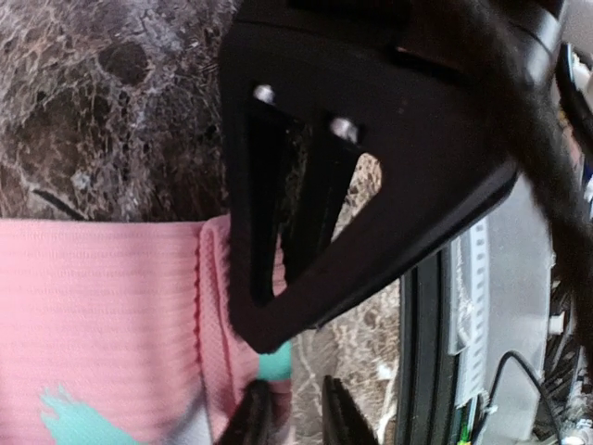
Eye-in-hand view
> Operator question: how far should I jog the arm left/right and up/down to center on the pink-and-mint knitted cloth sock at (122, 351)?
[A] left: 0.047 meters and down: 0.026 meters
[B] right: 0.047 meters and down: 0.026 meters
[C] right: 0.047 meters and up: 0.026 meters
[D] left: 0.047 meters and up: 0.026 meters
[D] left: 0.047 meters and up: 0.026 meters
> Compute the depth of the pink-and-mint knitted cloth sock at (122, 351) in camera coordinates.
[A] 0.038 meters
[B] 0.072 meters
[B] 0.072 meters
